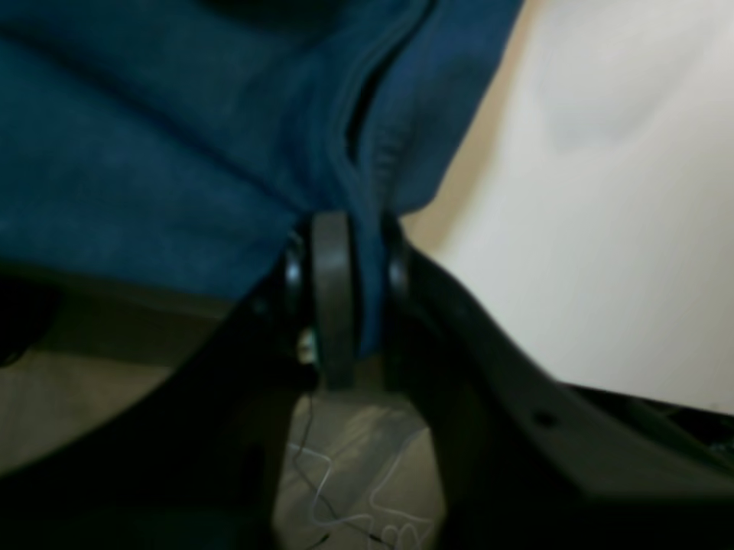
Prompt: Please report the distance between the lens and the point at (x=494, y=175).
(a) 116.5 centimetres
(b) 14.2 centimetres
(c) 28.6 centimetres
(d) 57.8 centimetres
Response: b

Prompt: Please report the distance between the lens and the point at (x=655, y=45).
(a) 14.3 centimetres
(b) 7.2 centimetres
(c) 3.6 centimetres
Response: a

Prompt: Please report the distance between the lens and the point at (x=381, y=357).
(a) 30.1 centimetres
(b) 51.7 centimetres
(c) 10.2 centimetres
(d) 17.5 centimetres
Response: c

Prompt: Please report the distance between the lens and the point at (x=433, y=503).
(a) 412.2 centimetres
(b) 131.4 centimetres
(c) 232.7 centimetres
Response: b

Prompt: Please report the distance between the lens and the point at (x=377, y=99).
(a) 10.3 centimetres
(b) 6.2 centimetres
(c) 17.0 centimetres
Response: a

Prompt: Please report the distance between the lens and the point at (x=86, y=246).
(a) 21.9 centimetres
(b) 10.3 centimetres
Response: b

